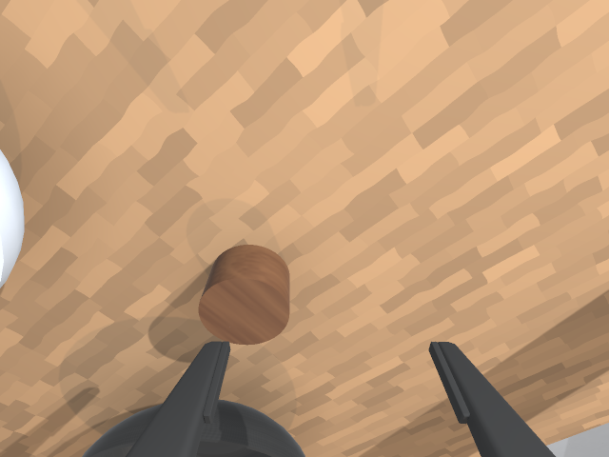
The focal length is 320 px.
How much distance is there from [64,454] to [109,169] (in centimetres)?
29.8

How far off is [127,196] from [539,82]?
211 millimetres

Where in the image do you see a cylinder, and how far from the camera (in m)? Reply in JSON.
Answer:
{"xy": [246, 295], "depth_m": 0.164}

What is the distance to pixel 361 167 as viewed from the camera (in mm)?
164

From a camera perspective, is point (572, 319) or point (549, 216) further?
point (572, 319)

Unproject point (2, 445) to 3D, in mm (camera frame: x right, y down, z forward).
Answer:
(-267, 192, 280)

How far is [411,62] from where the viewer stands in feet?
0.463

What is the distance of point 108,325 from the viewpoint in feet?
0.699

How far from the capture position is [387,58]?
5.51 inches

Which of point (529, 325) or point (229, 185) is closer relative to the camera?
point (229, 185)

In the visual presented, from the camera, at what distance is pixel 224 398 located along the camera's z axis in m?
0.258

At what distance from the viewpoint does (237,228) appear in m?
0.180

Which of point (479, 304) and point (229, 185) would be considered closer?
point (229, 185)

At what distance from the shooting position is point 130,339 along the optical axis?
22.1 cm

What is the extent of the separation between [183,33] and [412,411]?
12.47 inches

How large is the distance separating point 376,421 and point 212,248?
0.221m

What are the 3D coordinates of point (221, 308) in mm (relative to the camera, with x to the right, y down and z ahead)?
(-44, 43, 168)

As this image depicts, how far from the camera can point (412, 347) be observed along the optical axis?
0.770 ft
